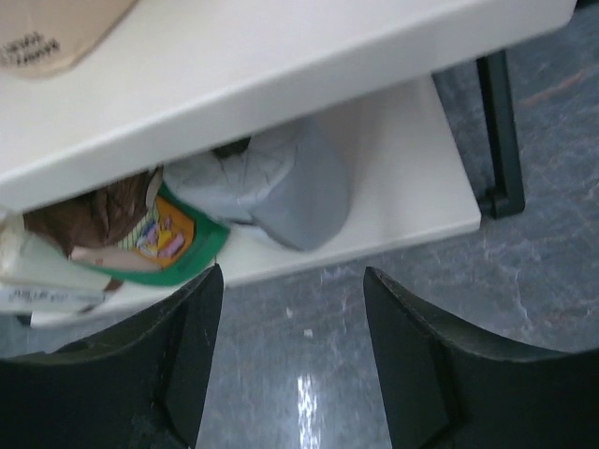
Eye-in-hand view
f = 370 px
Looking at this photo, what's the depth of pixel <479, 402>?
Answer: Approximately 57 mm.
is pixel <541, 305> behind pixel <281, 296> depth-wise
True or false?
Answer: False
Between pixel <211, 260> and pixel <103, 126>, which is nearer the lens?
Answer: Pixel <103, 126> is closer.
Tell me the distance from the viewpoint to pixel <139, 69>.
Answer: 136 mm, roughly.
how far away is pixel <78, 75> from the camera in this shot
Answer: Looks like 149 mm.
